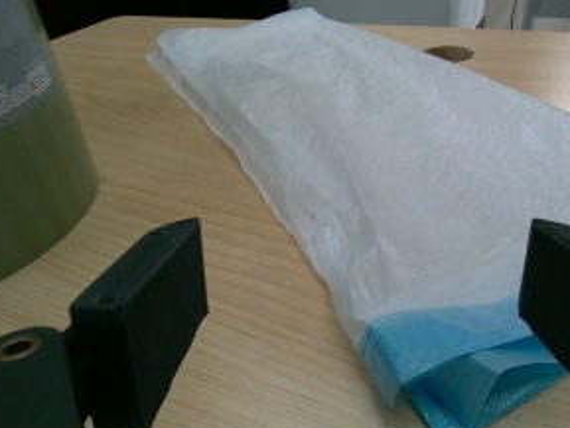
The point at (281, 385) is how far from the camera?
6.4 in
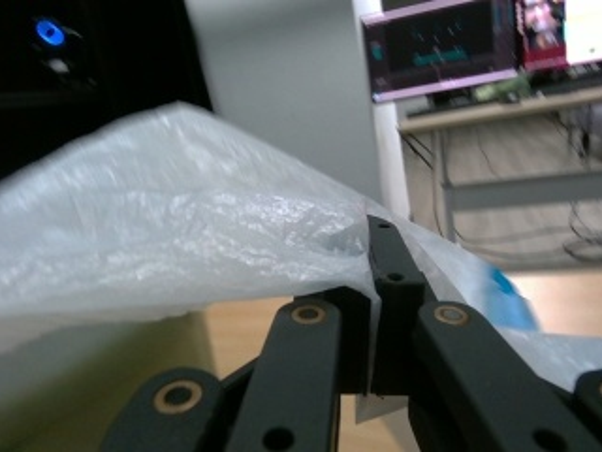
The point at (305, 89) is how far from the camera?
70.5 in
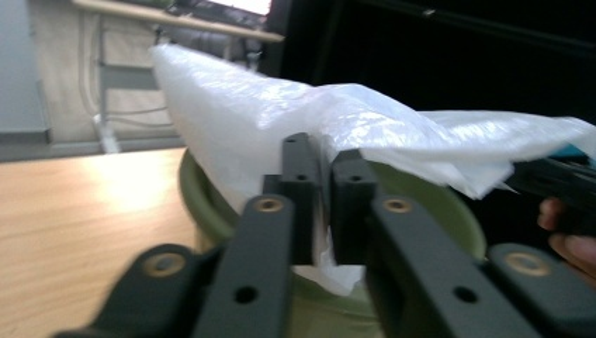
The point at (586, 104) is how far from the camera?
37.9 in
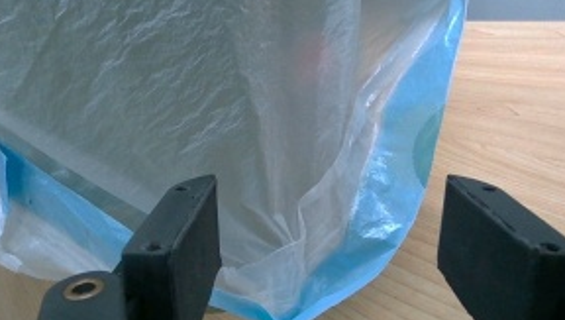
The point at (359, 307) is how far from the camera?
7.6 in
